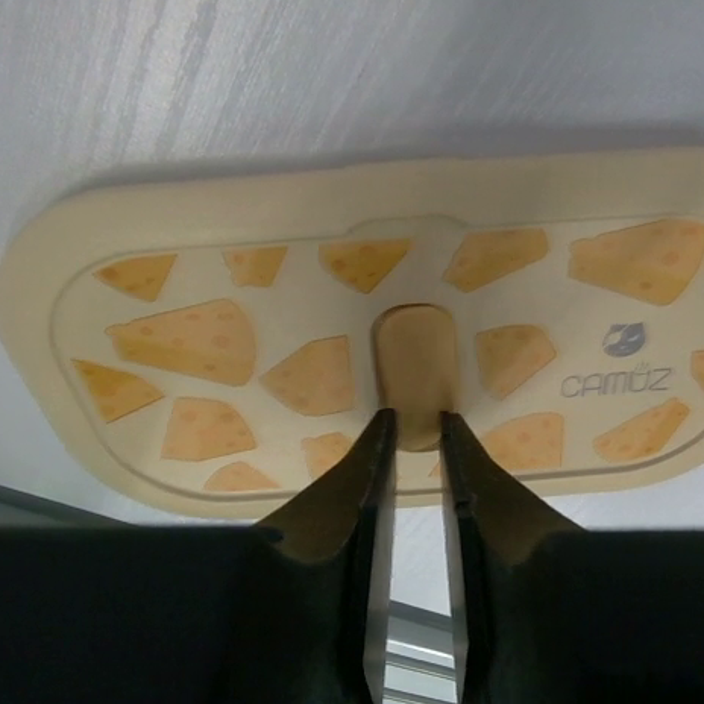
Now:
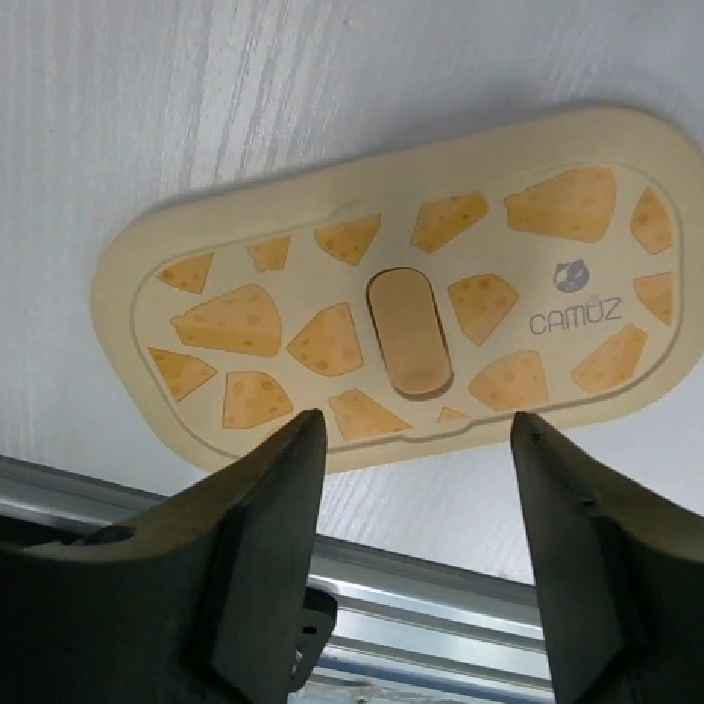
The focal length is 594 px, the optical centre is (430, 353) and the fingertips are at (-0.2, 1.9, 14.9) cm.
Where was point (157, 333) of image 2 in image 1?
[86, 341]
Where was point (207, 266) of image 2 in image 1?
[165, 269]
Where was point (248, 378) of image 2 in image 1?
[203, 407]
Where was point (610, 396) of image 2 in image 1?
[631, 468]
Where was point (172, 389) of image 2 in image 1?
[101, 408]
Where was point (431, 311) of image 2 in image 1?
[450, 358]
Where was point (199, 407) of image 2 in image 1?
[135, 432]
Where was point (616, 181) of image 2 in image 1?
out of view
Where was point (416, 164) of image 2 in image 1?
[471, 181]
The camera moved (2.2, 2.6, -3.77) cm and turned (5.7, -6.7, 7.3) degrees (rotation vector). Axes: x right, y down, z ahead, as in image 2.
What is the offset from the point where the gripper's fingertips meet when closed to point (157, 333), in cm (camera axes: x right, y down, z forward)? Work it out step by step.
Match in image 1: (86, 341)
Lens distortion: small
Without the rotation = (86, 341) rotated by (-5.7, 6.7, -7.3) degrees = (176, 436)
Disparity in y = 436 − 333 = 103 px
Pixels from centre = 436 − 353 = 83 px
Depth = (focal length × move down − pixels from centre × move ahead) ÷ disparity = (594 × 2.6 − 83 × (-3.77)) ÷ 103 = (1544.4 − (-312.91)) ÷ 103 = 1857.31 ÷ 103 = 18.0 cm
Right of the camera = (x − centre x) × depth ÷ focal length = (157 − 430) × 18.0 ÷ 594 = -8.3 cm
Down from the camera = (y − centre y) × depth ÷ focal length = (333 − 353) × 18.0 ÷ 594 = -0.6 cm
Offset = (right, down, depth) − fingertips = (-8.3, -0.6, 18.0) − (-0.2, 1.9, 14.9) = (-8.1, -2.5, 3.1) cm
If I closed now, would that point be between the fingertips? no
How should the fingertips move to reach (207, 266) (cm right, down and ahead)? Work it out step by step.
Match in image 1: (165, 269)
Lens distortion: small
Without the rotation = (165, 269) rotated by (-5.7, 6.7, -7.3) degrees = (241, 359)
Disparity in y = 359 − 266 = 93 px
Pixels from centre = 359 − 353 = 6 px
Depth = (focal length × move down − pixels from centre × move ahead) ÷ disparity = (594 × 2.6 − 6 × (-3.77)) ÷ 93 = (1544.4 − (-22.62)) ÷ 93 = 1567.02 ÷ 93 = 16.8 cm
Right of the camera = (x − centre x) × depth ÷ focal length = (207 − 430) × 16.8 ÷ 594 = -6.3 cm
Down from the camera = (y − centre y) × depth ÷ focal length = (266 − 353) × 16.8 ÷ 594 = -2.5 cm
Offset = (right, down, depth) − fingertips = (-6.3, -2.5, 16.8) − (-0.2, 1.9, 14.9) = (-6.1, -4.4, 1.9) cm
If I closed now, would that point be between the fingertips? no
